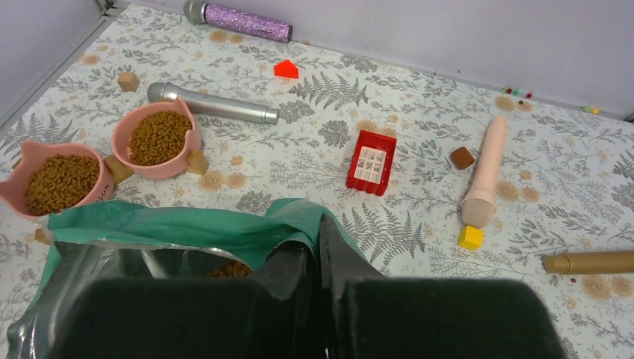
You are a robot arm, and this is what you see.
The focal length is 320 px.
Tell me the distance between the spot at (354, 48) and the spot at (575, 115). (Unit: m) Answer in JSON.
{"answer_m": 0.464}

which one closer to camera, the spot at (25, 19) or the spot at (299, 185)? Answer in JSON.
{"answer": "spot at (299, 185)"}

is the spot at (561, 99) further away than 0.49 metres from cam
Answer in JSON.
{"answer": true}

